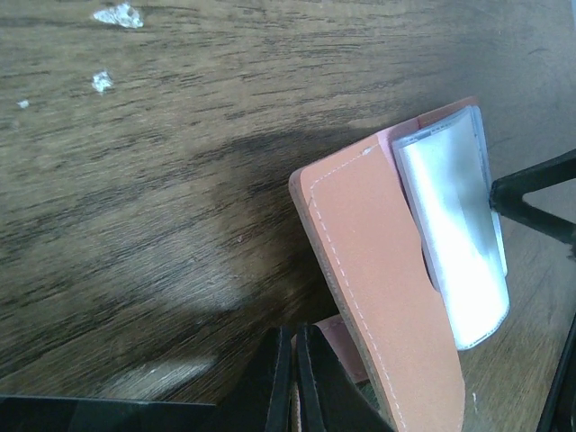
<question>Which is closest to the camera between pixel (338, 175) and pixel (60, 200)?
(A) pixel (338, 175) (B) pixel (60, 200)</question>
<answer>B</answer>
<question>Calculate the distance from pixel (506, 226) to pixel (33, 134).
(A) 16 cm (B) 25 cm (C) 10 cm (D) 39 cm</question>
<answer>B</answer>
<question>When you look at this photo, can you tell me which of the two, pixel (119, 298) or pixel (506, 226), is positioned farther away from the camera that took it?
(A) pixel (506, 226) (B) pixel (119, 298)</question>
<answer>A</answer>
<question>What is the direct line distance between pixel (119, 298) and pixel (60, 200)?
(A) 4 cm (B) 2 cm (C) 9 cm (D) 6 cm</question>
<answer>B</answer>
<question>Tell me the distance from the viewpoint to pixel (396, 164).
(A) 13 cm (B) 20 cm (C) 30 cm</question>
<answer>A</answer>
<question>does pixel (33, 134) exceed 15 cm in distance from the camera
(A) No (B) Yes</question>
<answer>A</answer>
